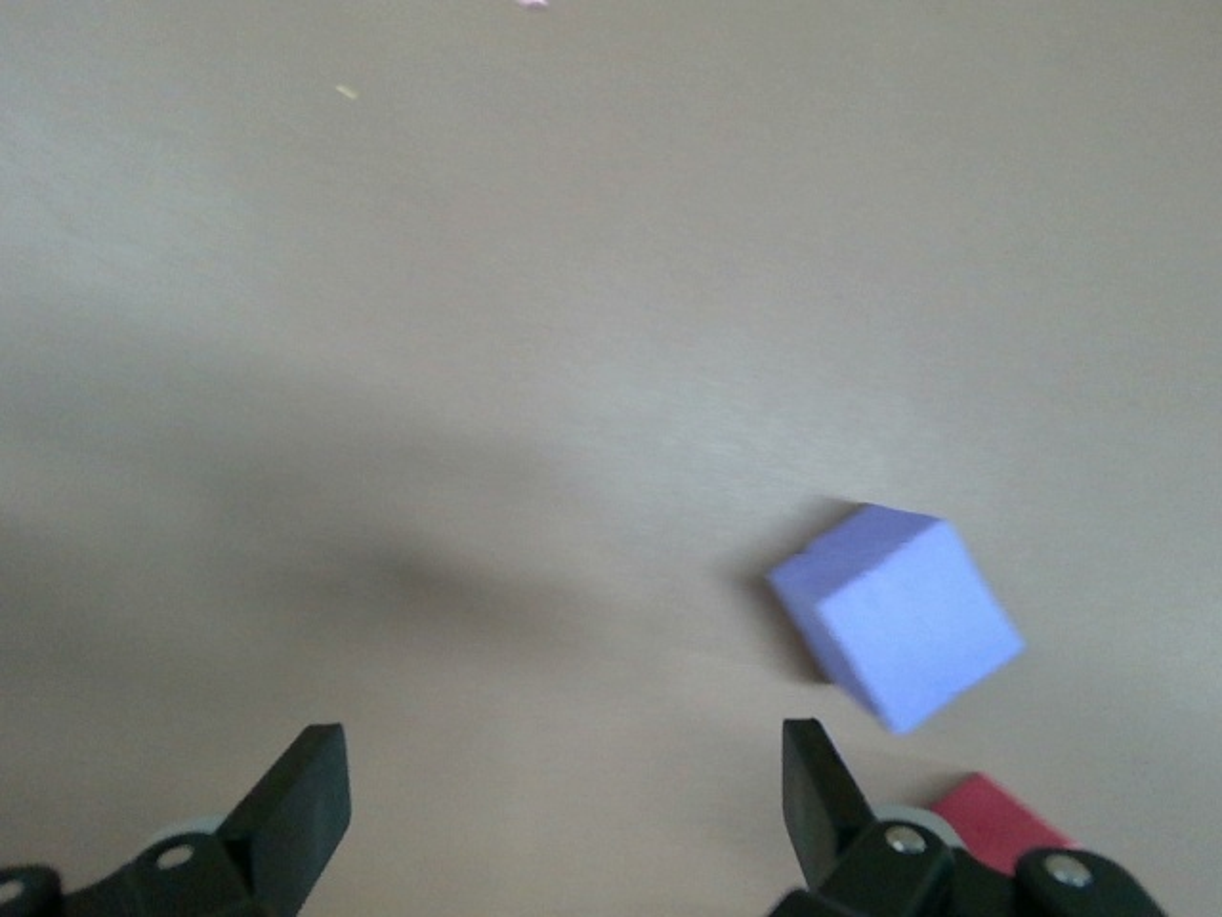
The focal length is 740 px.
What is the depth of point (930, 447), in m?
0.33
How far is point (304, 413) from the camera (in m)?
0.30
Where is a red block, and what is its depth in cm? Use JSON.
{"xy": [999, 830], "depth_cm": 30.3}
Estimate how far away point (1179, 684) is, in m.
0.34
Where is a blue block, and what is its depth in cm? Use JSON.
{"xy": [892, 610], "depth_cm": 27.3}
